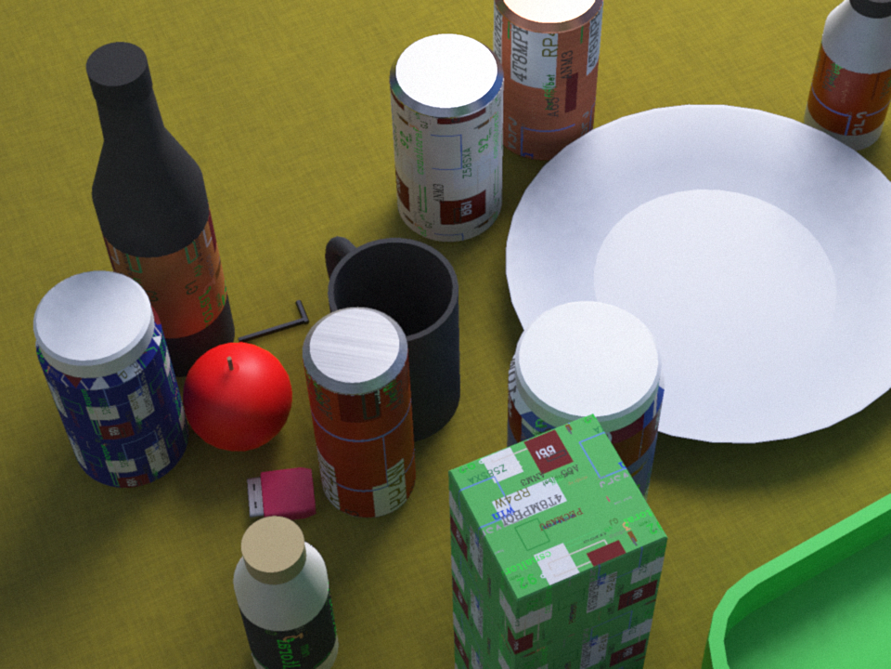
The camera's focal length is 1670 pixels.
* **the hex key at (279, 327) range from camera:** 39.5 inches
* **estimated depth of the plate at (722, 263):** 40.3 inches
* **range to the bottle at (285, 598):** 31.5 inches
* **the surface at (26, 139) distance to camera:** 43.3 inches
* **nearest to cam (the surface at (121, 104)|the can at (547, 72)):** The surface at (121, 104)
